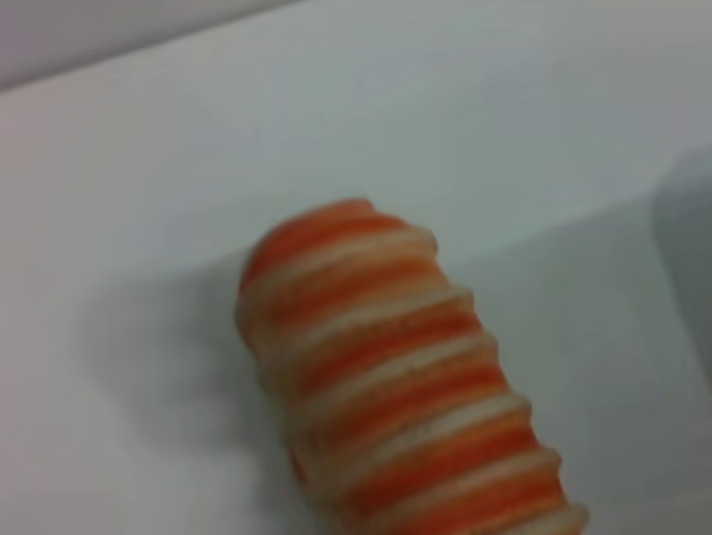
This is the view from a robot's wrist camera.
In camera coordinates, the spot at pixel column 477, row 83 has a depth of 0.294 metres.
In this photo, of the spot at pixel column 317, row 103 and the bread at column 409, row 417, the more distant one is the spot at pixel column 317, row 103.
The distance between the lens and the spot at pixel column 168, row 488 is 0.232 metres.
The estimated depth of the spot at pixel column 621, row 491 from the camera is 0.238 metres.
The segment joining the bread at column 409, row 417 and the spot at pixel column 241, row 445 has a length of 0.062 metres.
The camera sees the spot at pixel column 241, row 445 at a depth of 0.238 metres.
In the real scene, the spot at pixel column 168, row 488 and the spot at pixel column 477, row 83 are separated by 0.167 metres, point to point.
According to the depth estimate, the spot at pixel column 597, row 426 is 0.245 metres from the camera.
